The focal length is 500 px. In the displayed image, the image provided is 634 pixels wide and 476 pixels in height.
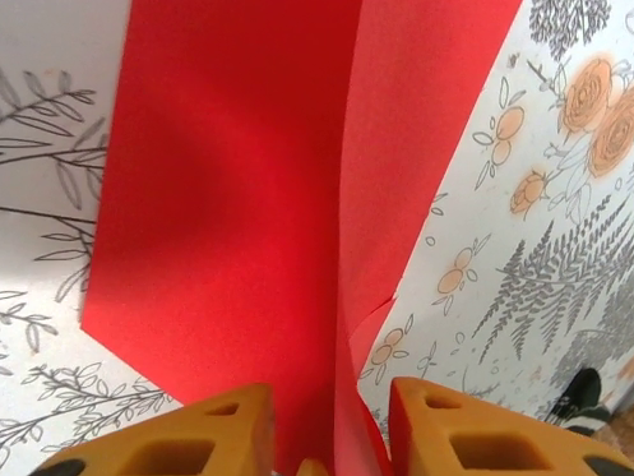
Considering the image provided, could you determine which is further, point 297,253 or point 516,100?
point 516,100

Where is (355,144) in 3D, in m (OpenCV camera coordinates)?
(0.009, -0.022, 0.116)

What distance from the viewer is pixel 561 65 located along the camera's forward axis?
158mm

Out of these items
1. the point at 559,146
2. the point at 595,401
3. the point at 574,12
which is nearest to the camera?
the point at 574,12

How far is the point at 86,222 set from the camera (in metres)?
0.096

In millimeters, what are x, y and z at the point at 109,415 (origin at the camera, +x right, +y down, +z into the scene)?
(-51, 43, 125)

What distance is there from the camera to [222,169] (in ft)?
0.329

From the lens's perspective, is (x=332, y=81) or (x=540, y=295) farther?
(x=540, y=295)

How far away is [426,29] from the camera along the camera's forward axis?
4.48 inches

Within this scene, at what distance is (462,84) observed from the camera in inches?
5.25

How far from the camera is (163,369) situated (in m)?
0.124

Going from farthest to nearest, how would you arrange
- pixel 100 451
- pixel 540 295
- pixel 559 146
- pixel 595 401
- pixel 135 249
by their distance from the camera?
pixel 595 401 > pixel 540 295 > pixel 559 146 > pixel 135 249 > pixel 100 451

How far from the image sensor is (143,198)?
97 mm

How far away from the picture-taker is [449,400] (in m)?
0.082

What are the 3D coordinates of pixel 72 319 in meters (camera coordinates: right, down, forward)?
(-0.051, 0.017, 0.105)

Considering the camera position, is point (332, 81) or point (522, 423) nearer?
point (522, 423)

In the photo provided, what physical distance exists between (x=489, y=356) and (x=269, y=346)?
0.156 meters

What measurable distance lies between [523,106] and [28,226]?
0.142 metres

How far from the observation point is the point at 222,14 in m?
0.086

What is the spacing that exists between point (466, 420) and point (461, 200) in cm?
10.2

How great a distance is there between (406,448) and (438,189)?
9.3cm

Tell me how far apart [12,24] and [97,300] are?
0.181 feet

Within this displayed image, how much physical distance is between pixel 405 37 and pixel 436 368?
0.151 m
